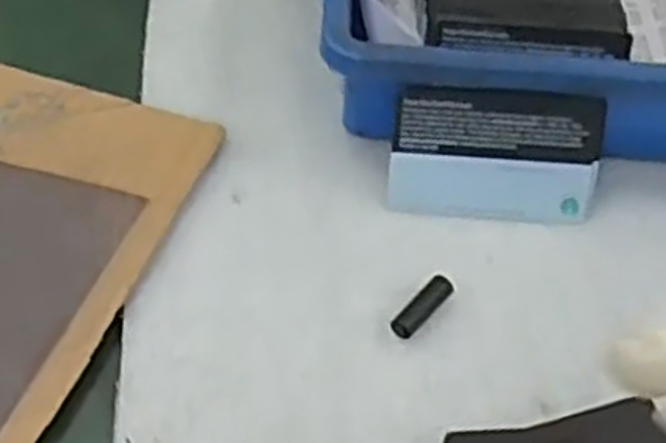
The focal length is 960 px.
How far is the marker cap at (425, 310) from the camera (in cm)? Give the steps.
Edges: (448, 278), (395, 335)
True span ≈ 3.1 cm
Span in the image = sqrt((448 - 395)^2 + (335 - 278)^2) = 78 px
Distance = focal length * true span / span in the image = 960 * 3.1 / 78 = 38.2 cm
